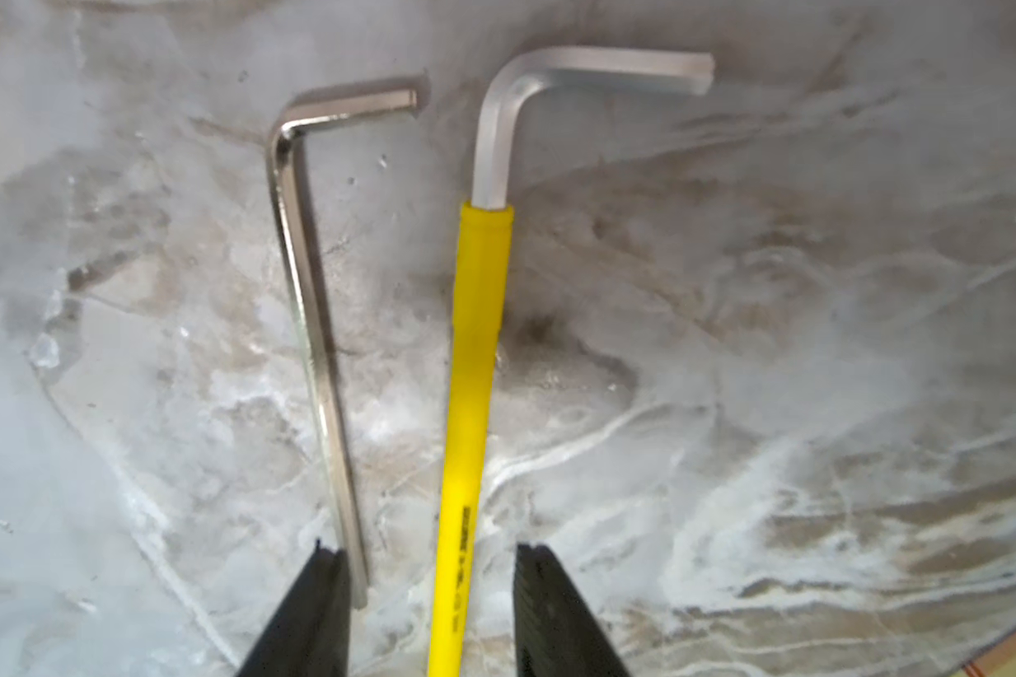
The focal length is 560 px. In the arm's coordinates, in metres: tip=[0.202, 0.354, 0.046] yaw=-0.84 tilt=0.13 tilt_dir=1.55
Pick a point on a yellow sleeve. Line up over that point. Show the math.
Yellow sleeve: at (467, 410)
Where the gripper would land: (449, 477)
Error right in the image ≈ 0.003 m
Error up in the image ≈ 0.016 m
Image right, in the arm's axes = (cos(yaw), sin(yaw)) = (cos(-0.84), sin(-0.84)) = (0.667, -0.745)
Image up, in the arm's axes = (-sin(yaw), cos(yaw)) = (0.745, 0.667)
Move = error right * image right + error up * image up = 0.003 * (0.667, -0.745) + 0.016 * (0.745, 0.667) = (0.014, 0.008) m
Target = tip + move = (0.202, 0.354) + (0.014, 0.008) = (0.216, 0.362) m
Distance to move = sqrt(0.014^2 + 0.008^2) = 0.016 m
Already lined up (within 0.02 m)? 0.016 < 0.02, so yes
